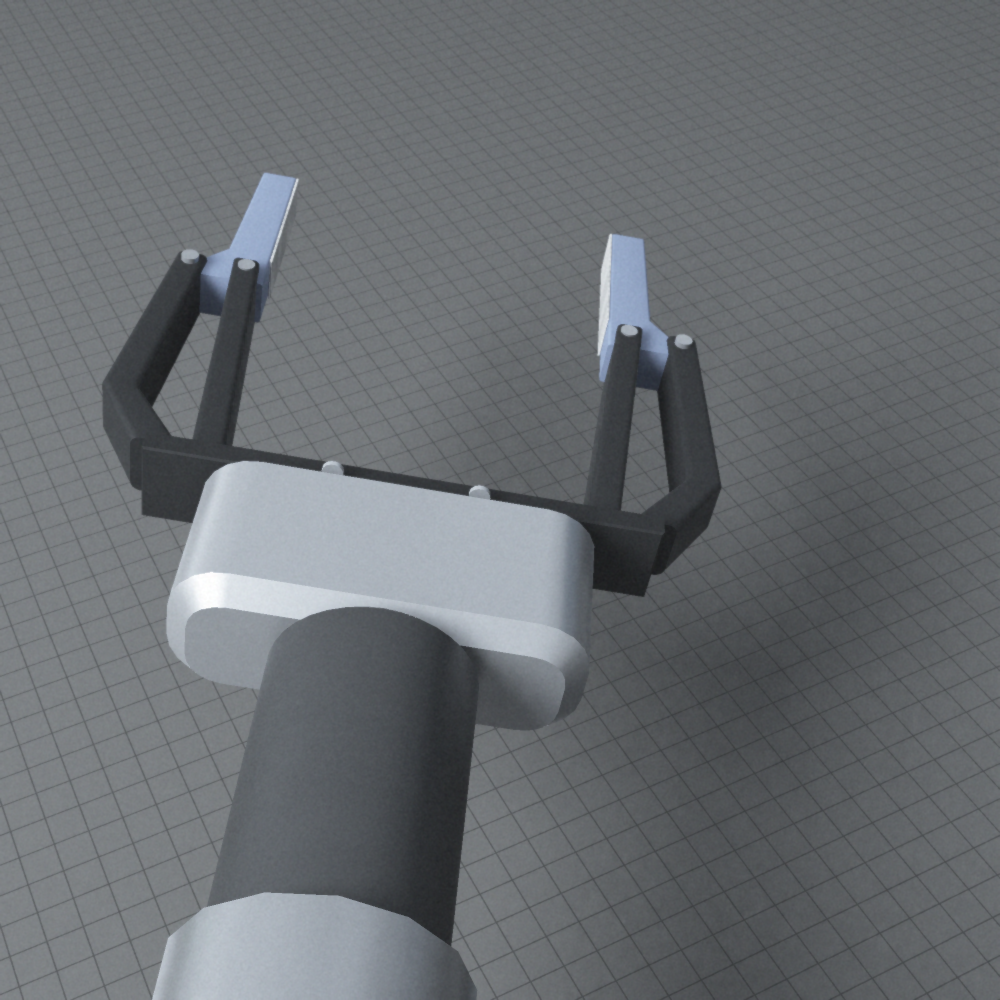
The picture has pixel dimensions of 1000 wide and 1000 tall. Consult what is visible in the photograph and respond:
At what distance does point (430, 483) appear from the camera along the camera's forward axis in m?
0.362

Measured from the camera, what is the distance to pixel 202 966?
255 mm

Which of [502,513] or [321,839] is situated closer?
[321,839]

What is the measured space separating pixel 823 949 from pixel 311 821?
0.565ft

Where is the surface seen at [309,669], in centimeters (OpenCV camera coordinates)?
(-3.7, 3.3, 30.6)

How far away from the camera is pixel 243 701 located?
1.492 ft

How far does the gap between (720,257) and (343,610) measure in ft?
1.147

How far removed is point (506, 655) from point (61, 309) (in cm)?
33.9

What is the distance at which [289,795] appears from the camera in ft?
0.927

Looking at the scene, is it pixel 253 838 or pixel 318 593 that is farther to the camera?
pixel 318 593

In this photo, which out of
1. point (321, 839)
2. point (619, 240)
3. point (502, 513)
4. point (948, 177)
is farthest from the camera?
point (948, 177)

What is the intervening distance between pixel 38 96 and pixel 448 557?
1.582 feet

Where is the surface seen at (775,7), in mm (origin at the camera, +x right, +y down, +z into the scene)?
(138, -248, 787)

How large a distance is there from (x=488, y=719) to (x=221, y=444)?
89mm

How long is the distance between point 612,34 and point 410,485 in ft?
1.543

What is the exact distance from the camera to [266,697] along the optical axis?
1.016ft

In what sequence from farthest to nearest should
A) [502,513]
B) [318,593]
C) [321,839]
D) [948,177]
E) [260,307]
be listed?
1. [948,177]
2. [260,307]
3. [502,513]
4. [318,593]
5. [321,839]

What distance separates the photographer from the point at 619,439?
387 mm

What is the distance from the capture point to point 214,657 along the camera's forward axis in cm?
33.4

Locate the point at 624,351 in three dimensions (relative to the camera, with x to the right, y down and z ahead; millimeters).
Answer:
(33, -39, 414)

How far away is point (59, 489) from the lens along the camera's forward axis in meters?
0.524

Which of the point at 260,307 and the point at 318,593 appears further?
the point at 260,307

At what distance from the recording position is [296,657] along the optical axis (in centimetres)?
31.1
